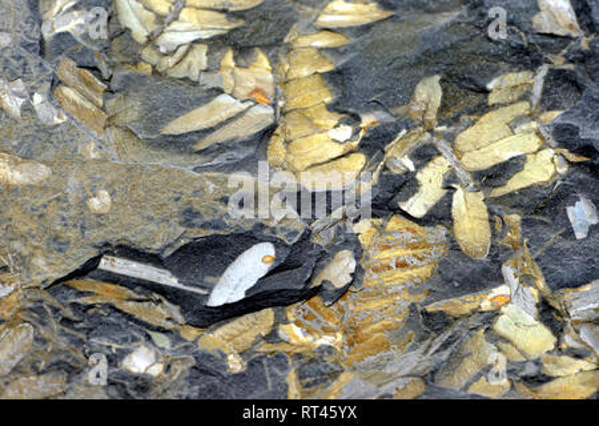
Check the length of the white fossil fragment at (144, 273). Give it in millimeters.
Looks like 23 millimeters.
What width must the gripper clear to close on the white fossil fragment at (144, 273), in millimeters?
3 millimeters or so.
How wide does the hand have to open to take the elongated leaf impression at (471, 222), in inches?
Probably around 0.3 inches.
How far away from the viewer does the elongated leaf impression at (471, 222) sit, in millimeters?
Close to 272 millimeters.
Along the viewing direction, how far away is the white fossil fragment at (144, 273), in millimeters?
Looks like 267 millimeters.
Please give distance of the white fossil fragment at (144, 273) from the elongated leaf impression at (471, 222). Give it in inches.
Close to 2.7 inches.
